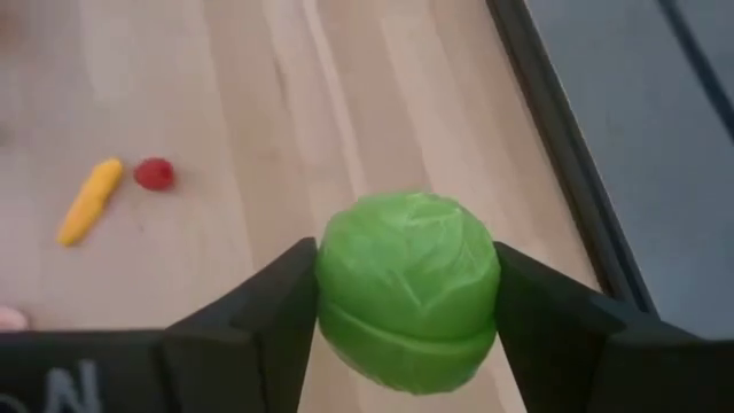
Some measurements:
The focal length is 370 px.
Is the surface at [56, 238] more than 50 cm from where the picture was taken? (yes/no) No
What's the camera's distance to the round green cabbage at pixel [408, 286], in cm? 8.3
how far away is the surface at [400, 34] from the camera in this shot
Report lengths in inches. 12.3
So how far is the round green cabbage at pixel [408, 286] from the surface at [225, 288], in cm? 20.7
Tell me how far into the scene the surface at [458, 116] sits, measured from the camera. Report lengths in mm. 299
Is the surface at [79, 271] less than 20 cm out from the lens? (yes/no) No
